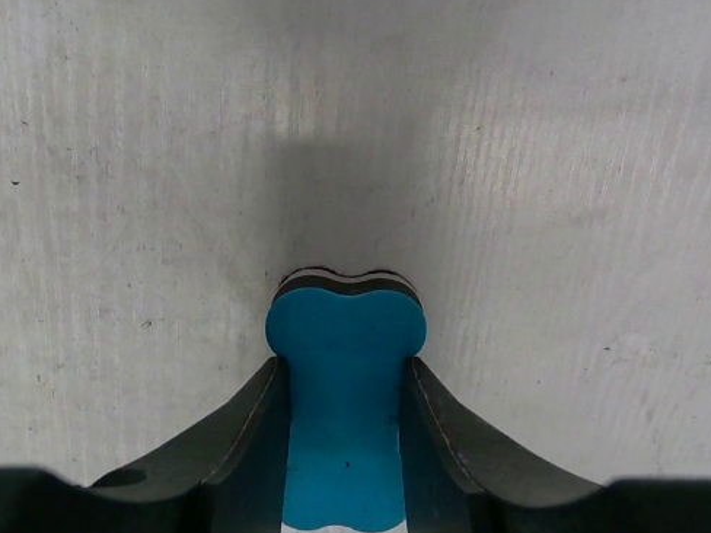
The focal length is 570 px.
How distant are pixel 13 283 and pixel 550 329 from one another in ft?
0.49

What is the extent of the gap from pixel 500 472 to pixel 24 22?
0.15 m

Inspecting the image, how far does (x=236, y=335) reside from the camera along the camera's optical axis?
0.16 m

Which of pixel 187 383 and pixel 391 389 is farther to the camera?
pixel 187 383

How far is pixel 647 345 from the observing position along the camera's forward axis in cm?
16.0

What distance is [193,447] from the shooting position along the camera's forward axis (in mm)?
85

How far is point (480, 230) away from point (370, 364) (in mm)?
46

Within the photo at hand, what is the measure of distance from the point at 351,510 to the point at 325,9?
0.429ft

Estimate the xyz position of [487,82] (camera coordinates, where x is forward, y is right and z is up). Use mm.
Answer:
(143, 32, 45)

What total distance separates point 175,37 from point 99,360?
3.61 inches

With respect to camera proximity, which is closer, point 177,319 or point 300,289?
point 300,289

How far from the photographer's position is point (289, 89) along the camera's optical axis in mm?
143

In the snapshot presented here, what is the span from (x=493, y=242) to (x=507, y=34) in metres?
0.05

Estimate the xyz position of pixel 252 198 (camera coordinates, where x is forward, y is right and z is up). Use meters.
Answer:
(0.150, -0.027, 0.018)

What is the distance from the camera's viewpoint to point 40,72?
5.60 inches

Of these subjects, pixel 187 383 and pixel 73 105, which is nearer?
pixel 73 105

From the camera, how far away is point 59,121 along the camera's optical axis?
0.14 metres

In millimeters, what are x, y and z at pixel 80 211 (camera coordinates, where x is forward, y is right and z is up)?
(151, -73, 14)

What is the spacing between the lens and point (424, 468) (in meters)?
0.10

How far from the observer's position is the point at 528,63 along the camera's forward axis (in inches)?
5.61

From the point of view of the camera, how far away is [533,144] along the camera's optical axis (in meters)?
0.15
